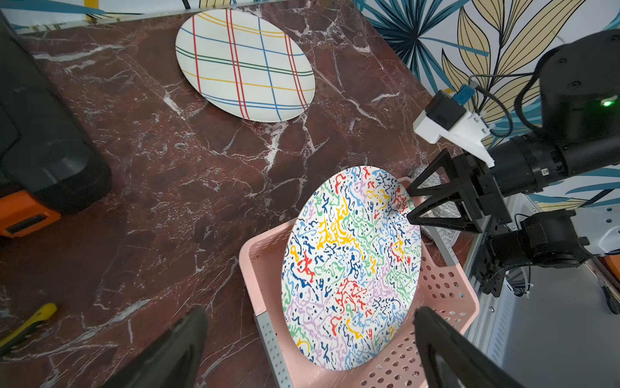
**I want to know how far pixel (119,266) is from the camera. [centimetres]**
24.3

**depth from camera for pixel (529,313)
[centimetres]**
47.1

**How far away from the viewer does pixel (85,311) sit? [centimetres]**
22.0

